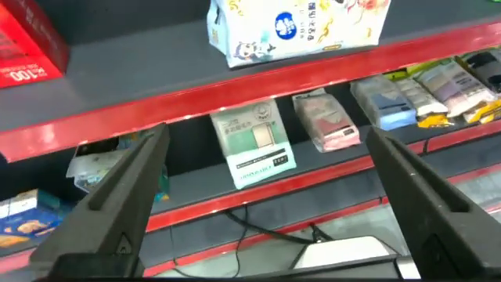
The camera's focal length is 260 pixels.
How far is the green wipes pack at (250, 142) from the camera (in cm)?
70.8
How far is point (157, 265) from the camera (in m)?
1.078
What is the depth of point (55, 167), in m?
0.723
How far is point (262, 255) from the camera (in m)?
1.094
